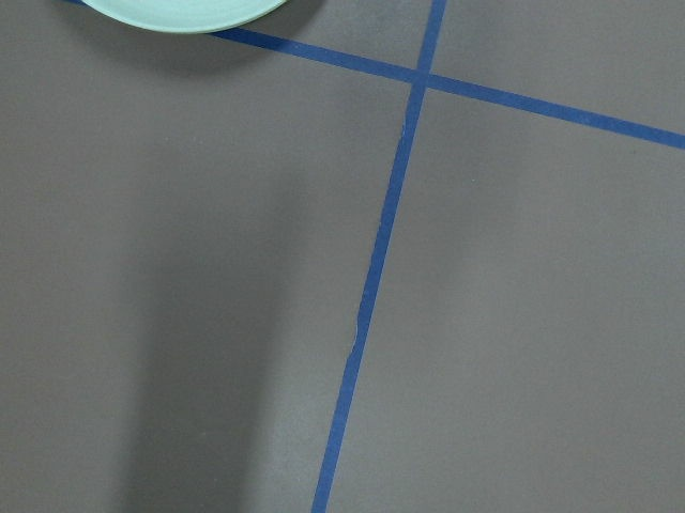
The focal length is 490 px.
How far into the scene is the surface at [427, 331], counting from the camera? 36.0 centimetres or so.
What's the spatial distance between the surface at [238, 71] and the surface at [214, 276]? Approximately 14.9 centimetres.
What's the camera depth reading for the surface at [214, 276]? 35.6 centimetres.
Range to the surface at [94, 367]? 35.3 centimetres, roughly.
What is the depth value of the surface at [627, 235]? About 36.4 centimetres from the camera.
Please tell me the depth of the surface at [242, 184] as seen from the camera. 35.6 centimetres from the camera.
